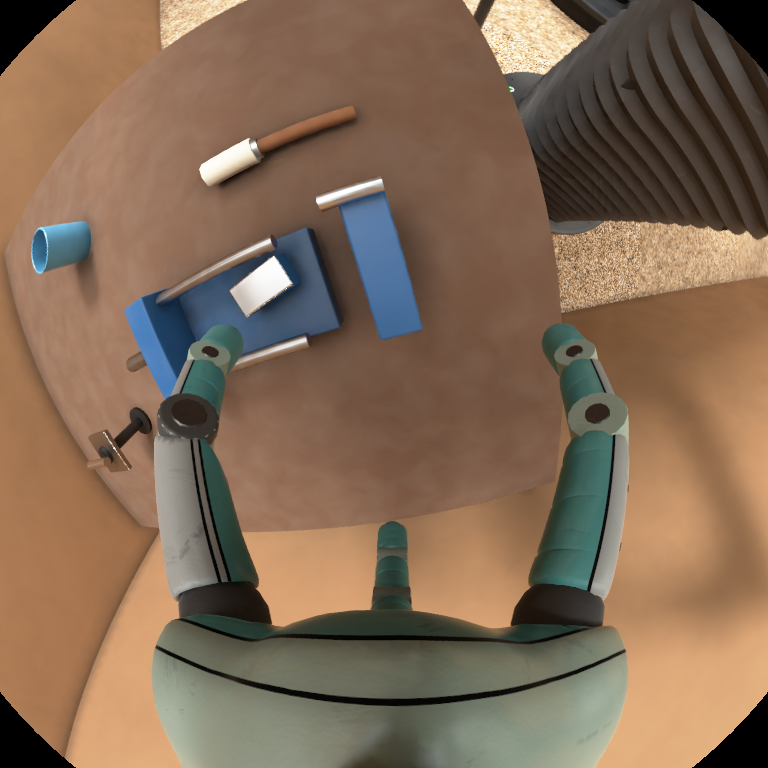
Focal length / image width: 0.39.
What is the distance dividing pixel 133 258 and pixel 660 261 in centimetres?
175.0

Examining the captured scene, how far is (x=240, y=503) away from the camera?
392 mm

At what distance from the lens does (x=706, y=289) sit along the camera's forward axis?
82.6 cm

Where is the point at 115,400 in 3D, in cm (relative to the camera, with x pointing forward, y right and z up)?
(31.7, -40.4, -2.5)

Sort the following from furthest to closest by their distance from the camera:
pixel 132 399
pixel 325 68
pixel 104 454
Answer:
pixel 132 399
pixel 104 454
pixel 325 68

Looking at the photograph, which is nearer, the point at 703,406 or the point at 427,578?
the point at 427,578

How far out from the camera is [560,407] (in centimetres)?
30.2

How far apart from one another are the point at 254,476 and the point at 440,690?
1.320 feet

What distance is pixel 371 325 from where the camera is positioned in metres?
0.267

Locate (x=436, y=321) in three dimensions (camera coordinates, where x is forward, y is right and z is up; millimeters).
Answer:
(264, 48, 57)

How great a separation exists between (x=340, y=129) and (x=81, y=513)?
764 mm

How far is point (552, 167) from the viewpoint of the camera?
399mm

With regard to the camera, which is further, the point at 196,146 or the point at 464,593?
the point at 464,593

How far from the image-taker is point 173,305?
22.3cm

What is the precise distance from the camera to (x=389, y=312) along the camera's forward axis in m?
0.189

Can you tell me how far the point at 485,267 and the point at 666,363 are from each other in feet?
2.401

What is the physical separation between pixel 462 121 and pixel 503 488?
42.0cm

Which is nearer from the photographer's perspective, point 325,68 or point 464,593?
point 325,68

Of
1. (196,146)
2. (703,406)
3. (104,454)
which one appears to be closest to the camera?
(196,146)

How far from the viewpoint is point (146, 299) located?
0.188m

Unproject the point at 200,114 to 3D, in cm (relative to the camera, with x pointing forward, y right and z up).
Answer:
(16.4, -18.1, 26.5)

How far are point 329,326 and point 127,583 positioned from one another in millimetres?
723

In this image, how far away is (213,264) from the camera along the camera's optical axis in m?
0.189
